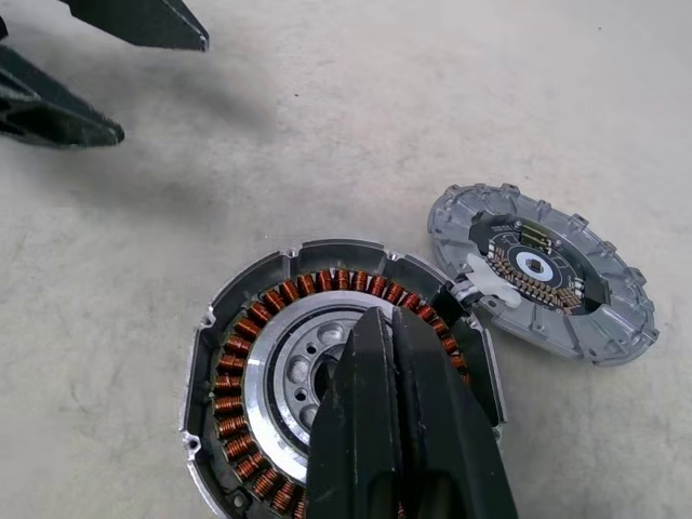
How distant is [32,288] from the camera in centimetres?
15.4

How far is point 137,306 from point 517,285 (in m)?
0.137

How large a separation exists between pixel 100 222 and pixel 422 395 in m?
0.154

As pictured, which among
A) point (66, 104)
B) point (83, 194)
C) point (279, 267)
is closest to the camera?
point (66, 104)

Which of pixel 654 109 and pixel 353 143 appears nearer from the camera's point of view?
pixel 353 143

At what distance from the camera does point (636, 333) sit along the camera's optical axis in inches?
5.83

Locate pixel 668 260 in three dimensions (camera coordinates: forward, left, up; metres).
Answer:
(0.191, -0.147, -0.001)

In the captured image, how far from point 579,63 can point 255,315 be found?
0.870 feet

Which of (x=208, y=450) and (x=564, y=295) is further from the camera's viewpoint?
(x=564, y=295)

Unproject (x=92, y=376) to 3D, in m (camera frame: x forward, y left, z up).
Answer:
(0.141, 0.082, -0.040)

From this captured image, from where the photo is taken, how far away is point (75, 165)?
18.4 cm

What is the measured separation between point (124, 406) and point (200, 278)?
50mm

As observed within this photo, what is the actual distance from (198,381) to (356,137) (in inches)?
5.46

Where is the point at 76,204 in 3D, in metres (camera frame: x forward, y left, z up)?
(0.174, 0.108, 0.021)

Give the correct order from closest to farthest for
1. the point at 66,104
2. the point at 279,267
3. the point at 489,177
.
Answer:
the point at 66,104 → the point at 279,267 → the point at 489,177

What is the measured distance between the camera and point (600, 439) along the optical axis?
14.6 cm

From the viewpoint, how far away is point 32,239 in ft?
0.538

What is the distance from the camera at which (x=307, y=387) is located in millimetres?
122

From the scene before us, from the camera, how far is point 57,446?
12.9 cm

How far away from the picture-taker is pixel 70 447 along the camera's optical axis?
0.425 feet

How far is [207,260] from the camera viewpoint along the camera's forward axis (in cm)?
16.6

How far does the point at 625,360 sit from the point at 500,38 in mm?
223
